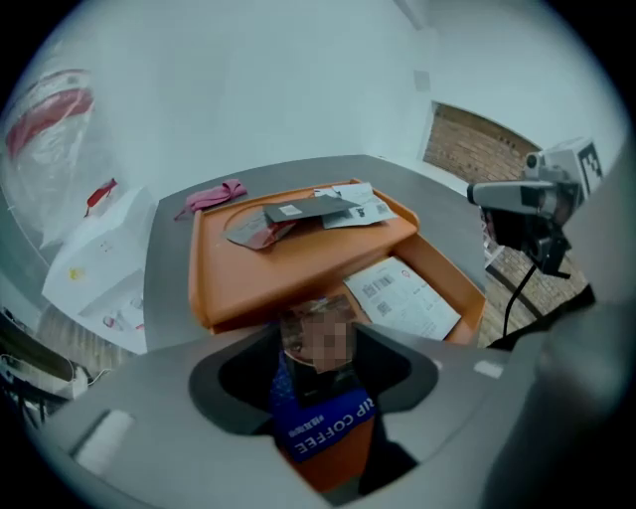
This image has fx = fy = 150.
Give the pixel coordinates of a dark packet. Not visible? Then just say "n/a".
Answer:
<304, 211>
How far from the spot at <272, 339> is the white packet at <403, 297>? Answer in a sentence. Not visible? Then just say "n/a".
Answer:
The estimated distance from the spot at <272, 339> to the white packet at <403, 297> is 15.0 cm.
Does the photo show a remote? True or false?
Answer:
false
